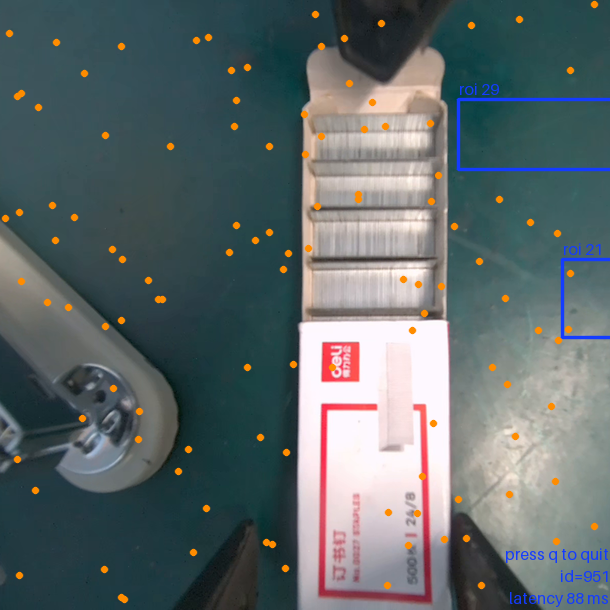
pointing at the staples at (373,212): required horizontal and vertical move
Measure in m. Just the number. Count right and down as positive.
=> [0.007, -0.070]
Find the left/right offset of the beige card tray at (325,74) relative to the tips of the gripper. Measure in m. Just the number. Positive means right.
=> -0.006
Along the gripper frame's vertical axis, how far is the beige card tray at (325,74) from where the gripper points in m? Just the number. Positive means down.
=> -0.103
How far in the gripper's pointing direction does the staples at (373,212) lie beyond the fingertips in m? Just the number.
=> 0.038
